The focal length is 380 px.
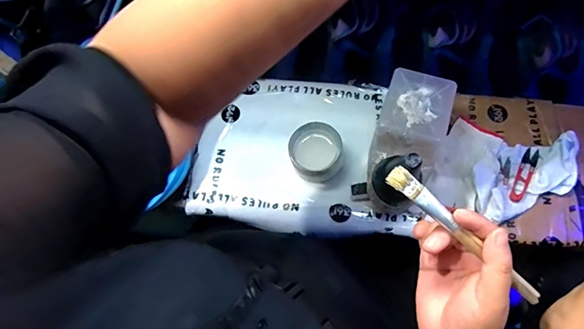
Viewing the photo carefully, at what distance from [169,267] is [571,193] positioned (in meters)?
0.593

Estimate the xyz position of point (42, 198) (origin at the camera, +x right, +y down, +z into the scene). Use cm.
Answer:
(-14.4, 1.9, 24.2)

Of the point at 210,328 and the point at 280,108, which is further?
the point at 280,108

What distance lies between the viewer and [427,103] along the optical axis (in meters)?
0.512

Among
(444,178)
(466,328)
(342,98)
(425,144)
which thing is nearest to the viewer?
(466,328)

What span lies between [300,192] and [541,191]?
373 mm

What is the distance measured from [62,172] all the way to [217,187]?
15.46 inches

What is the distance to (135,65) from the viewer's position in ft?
0.913

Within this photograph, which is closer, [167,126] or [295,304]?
[167,126]

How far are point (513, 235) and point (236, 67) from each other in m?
0.503

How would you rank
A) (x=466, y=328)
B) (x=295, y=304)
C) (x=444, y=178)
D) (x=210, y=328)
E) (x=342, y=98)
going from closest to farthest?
(x=210, y=328) < (x=466, y=328) < (x=295, y=304) < (x=444, y=178) < (x=342, y=98)

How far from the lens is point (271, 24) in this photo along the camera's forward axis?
0.822ft

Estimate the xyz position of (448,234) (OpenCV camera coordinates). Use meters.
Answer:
(0.123, 0.055, 0.286)

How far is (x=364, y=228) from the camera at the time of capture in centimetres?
58.2

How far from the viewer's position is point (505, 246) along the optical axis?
0.876 ft

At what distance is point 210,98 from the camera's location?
29.5 cm

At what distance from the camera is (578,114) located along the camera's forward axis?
1.953 ft

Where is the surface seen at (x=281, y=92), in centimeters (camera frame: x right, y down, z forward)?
(-1.6, -12.7, 66.4)

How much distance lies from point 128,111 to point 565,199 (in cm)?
61.7

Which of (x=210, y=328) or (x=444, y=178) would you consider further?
(x=444, y=178)

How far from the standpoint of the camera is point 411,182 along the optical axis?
281 mm

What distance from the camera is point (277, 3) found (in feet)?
0.789

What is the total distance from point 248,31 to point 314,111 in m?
0.400
